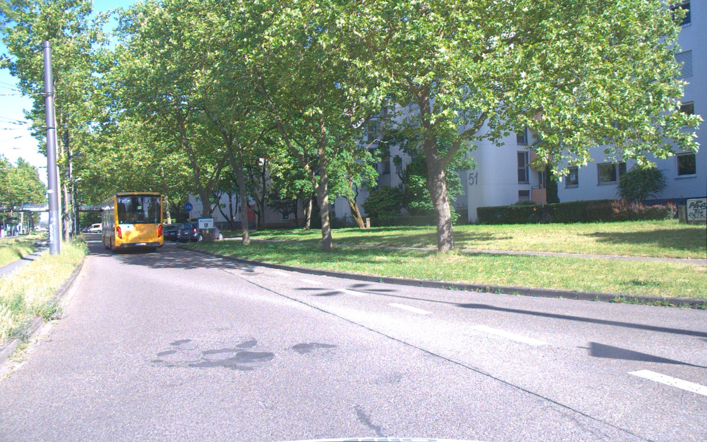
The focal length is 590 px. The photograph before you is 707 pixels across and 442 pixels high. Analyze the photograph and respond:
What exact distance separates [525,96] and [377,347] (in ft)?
29.6

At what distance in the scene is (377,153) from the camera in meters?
52.1

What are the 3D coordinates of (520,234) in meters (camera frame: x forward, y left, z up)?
(27.87, -7.57, -0.75)

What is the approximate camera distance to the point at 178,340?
799cm

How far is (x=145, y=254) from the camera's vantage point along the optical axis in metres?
30.7

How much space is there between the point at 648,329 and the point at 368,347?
3802 millimetres

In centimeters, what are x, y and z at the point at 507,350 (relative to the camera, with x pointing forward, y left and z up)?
(693, -173, -147)

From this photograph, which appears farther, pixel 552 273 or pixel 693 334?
pixel 552 273

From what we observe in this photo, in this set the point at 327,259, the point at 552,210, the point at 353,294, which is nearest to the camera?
the point at 353,294

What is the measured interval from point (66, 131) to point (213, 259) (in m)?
17.1

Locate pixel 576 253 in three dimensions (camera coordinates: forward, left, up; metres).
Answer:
(19.00, -6.94, -1.12)

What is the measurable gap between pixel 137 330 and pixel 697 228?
68.3ft

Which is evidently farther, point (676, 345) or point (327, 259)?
point (327, 259)

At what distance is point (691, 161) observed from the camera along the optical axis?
1511 inches

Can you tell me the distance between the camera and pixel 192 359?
22.5 ft

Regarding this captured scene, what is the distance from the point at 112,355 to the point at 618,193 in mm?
36829

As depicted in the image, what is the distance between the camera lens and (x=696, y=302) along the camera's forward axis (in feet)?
33.2

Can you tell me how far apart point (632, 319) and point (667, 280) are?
3565 mm

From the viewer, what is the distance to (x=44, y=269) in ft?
50.0

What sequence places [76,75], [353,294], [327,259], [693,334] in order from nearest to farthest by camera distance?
[693,334], [353,294], [327,259], [76,75]

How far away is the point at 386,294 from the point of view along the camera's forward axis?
12410mm

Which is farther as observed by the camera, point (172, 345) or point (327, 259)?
point (327, 259)

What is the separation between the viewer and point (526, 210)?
3840 cm
